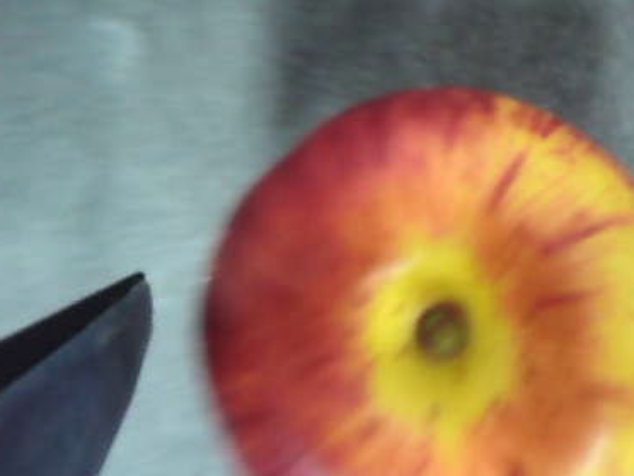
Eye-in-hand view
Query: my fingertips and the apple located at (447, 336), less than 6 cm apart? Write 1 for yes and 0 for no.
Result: 1
